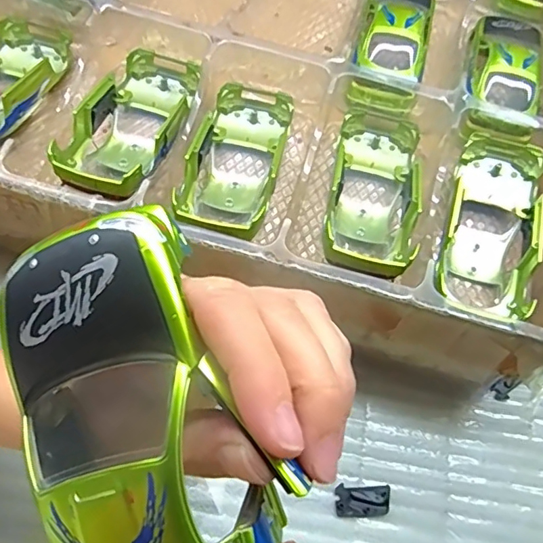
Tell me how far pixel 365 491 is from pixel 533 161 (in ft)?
0.78

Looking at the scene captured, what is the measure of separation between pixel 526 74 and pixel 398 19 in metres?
0.10

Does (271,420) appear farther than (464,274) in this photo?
No

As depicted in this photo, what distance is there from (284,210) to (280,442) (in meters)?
0.24

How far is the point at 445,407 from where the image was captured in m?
0.34

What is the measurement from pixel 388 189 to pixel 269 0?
197mm

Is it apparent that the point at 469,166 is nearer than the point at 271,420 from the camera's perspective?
No

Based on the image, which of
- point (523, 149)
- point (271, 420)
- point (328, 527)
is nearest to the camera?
point (271, 420)

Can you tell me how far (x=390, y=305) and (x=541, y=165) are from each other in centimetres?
15.5

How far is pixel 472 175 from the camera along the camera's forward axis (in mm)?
348

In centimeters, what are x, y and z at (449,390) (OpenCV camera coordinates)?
(12.1, 8.1, 34.8)

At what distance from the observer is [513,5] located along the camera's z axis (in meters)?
0.44

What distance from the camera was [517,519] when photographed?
0.31 meters

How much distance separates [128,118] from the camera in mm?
359

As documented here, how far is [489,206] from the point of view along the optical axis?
341 mm

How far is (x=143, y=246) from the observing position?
0.12 m

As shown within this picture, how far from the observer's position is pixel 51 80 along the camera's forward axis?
35.0cm

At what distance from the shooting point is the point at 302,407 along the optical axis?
4.59 inches

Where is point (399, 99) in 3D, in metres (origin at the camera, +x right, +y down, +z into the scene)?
(0.090, -0.120, 0.368)

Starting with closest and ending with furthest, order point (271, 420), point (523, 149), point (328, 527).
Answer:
point (271, 420), point (328, 527), point (523, 149)

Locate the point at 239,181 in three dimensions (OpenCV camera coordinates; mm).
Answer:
(-21, -58, 340)

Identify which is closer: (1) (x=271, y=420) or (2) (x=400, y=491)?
(1) (x=271, y=420)

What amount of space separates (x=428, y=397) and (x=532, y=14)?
1.078 ft
